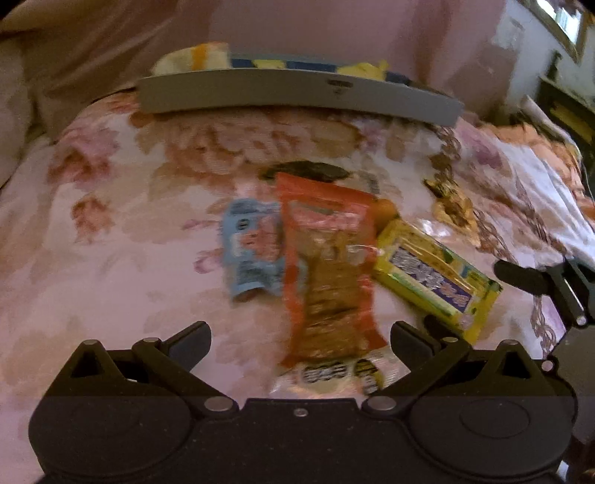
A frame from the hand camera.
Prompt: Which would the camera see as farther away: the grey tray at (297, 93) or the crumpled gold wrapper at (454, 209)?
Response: Farther: the crumpled gold wrapper

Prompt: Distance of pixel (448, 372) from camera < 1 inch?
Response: no

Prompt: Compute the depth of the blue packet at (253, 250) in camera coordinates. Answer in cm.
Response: Roughly 19.6 centimeters.

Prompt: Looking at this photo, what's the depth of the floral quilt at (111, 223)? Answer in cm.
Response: It's about 19.8 centimeters away.

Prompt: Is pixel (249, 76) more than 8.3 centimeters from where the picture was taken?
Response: yes

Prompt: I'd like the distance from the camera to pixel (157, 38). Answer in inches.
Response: It's 11.0 inches away.

